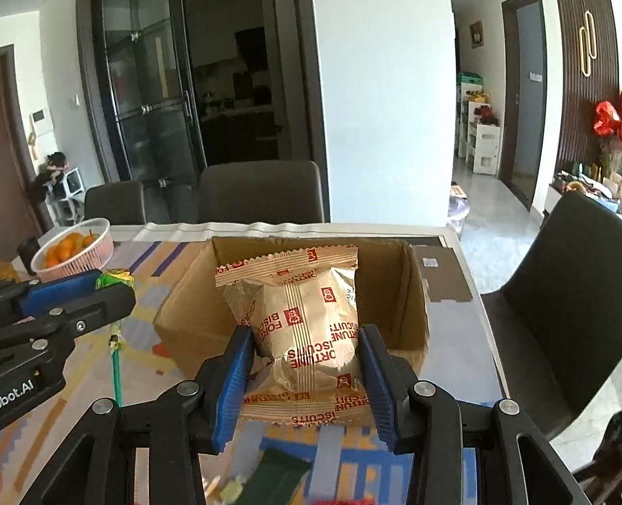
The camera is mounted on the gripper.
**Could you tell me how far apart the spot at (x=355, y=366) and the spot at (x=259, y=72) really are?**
3.22 m

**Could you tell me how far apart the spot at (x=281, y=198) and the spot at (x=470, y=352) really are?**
0.60 m

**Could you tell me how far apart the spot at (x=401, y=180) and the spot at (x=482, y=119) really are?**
2.45 m

